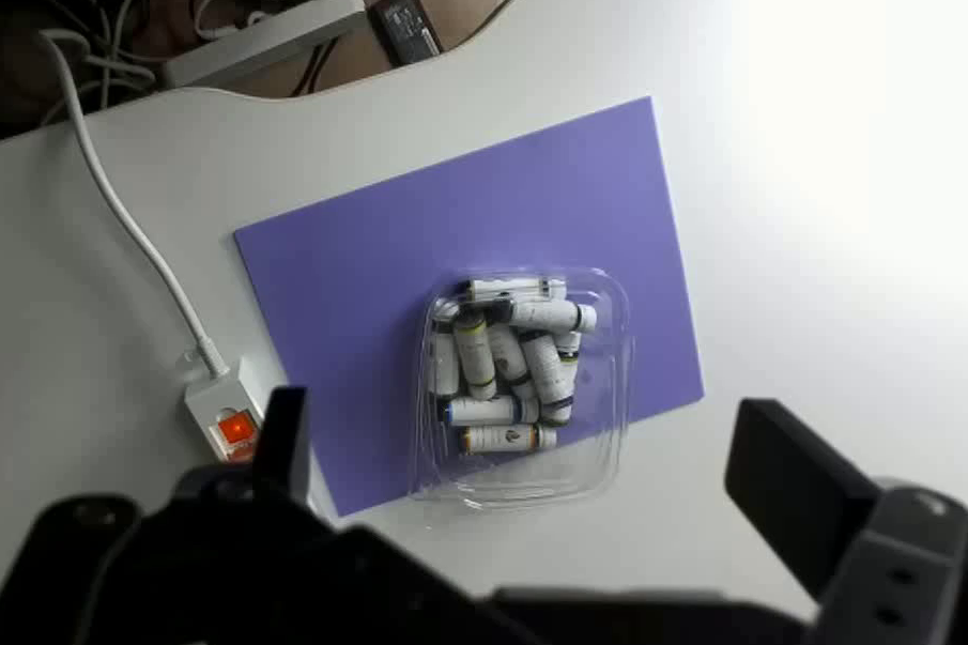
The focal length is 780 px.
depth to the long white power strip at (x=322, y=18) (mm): 1121
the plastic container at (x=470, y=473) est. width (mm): 181
